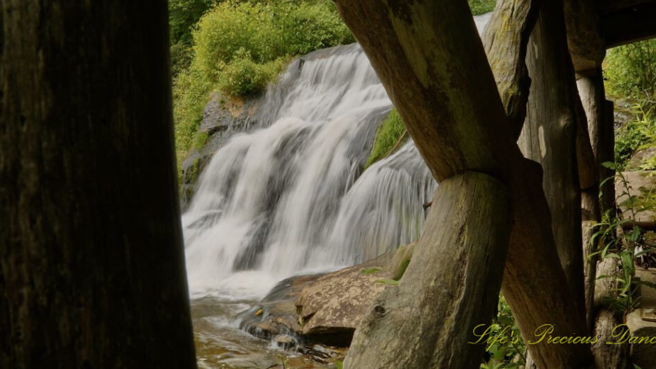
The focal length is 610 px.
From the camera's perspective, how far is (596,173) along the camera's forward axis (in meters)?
3.60

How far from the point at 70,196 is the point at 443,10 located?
1039mm

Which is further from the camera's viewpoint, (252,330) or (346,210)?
(346,210)

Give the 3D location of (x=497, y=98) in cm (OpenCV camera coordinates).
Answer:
(44, -22, 159)

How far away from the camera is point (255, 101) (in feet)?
41.4

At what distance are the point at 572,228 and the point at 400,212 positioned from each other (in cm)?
435

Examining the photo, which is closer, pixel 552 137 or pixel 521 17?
pixel 521 17

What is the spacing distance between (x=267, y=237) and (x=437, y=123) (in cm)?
710

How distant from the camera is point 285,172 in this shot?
9.45m

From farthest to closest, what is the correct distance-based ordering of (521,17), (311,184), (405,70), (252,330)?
1. (311,184)
2. (252,330)
3. (521,17)
4. (405,70)

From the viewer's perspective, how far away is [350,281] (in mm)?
5387

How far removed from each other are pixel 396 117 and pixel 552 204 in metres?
6.23

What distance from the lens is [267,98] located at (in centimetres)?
1247

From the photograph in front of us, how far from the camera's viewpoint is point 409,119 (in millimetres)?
1518

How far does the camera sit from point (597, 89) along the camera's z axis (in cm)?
428

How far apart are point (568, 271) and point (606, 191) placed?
1715 mm

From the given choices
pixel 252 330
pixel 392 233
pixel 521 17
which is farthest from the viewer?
pixel 392 233

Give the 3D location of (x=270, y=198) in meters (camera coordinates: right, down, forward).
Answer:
(-0.90, 0.21, 9.40)

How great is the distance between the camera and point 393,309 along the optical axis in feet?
4.05

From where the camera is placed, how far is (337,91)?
11451 millimetres

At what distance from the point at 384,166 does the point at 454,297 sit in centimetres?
649

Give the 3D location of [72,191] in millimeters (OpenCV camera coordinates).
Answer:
(-226, 6, 532)

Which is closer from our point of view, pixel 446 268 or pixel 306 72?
pixel 446 268
